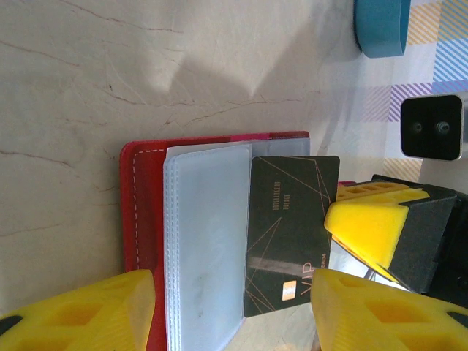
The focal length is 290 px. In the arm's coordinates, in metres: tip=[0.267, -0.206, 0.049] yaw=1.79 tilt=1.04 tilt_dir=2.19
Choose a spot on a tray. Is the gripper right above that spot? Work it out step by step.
Tray: at (380, 25)
Where the gripper would land: (185, 270)
Gap right in the image ≈ 0.268 m
Gap up in the image ≈ 0.166 m
Image right, in the arm's axes = (cos(yaw), sin(yaw)) = (cos(1.79), sin(1.79)) = (-0.217, 0.976)
Image up, in the arm's axes = (-sin(yaw), cos(yaw)) = (-0.976, -0.217)
Move = gap right × image right + gap up × image up = 0.268 × (-0.217, 0.976) + 0.166 × (-0.976, -0.217) = (-0.220, 0.226) m
New position = tip + move = (0.267, -0.206) + (-0.220, 0.226) = (0.047, 0.020) m
Length of the move = √((-0.220)² + 0.226²) = 0.315 m
Lined up (within 0.02 m)? 0.315 ≥ 0.02, so no
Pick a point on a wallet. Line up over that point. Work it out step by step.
Wallet: at (142, 220)
Where the gripper would land: (185, 270)
Gap right in the image ≈ -0.014 m
Gap up in the image ≈ 0.021 m
Image right, in the arm's axes = (cos(yaw), sin(yaw)) = (cos(1.79), sin(1.79)) = (-0.217, 0.976)
Image up, in the arm's axes = (-sin(yaw), cos(yaw)) = (-0.976, -0.217)
Move = gap right × image right + gap up × image up = -0.014 × (-0.217, 0.976) + 0.021 × (-0.976, -0.217) = (-0.017, -0.018) m
New position = tip + move = (0.267, -0.206) + (-0.017, -0.018) = (0.250, -0.224) m
Length of the move = √((-0.017)² + (-0.018)²) = 0.025 m
Lined up before the move (within 0.02 m)? 0.025 ≥ 0.02, so no
